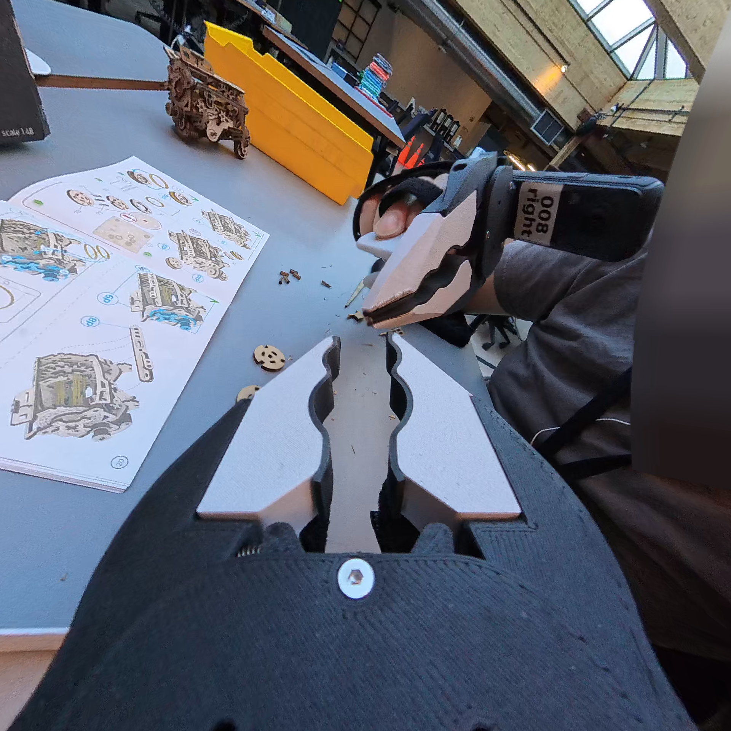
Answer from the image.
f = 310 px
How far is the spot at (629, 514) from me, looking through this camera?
It's 259 millimetres away.
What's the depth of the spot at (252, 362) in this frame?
It's 227 millimetres away.
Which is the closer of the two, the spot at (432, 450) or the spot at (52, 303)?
The spot at (432, 450) is nearer.
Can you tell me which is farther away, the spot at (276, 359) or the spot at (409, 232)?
I'd go with the spot at (276, 359).
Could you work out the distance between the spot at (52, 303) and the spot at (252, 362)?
My estimate is 111 millimetres.
